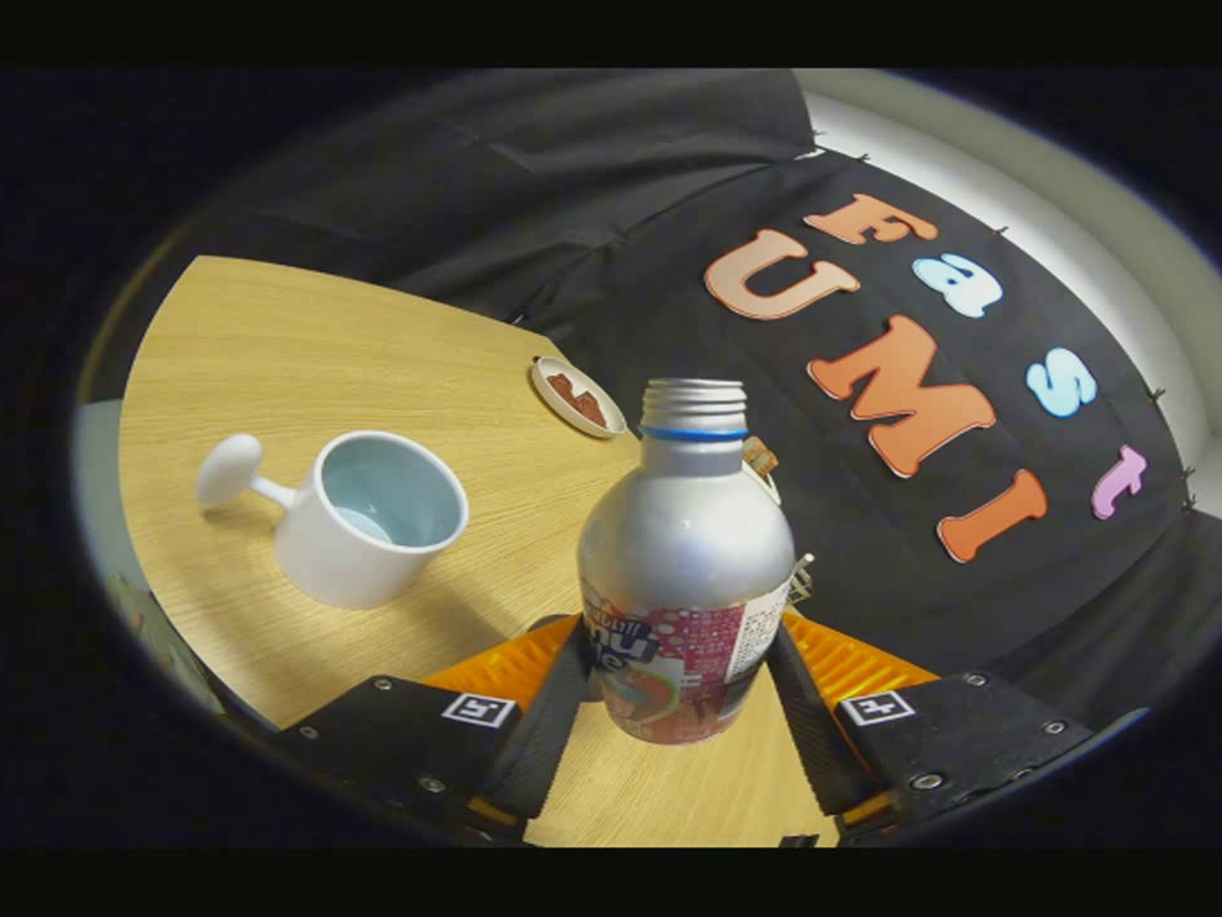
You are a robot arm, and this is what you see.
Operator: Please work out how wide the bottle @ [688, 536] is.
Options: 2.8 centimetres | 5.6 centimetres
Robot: 5.6 centimetres
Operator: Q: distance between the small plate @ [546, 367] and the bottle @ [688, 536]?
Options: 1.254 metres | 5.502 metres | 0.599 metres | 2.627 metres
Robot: 0.599 metres
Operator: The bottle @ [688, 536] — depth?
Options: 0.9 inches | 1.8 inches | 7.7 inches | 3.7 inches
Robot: 3.7 inches
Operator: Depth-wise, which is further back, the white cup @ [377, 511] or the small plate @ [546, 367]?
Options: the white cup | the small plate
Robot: the small plate
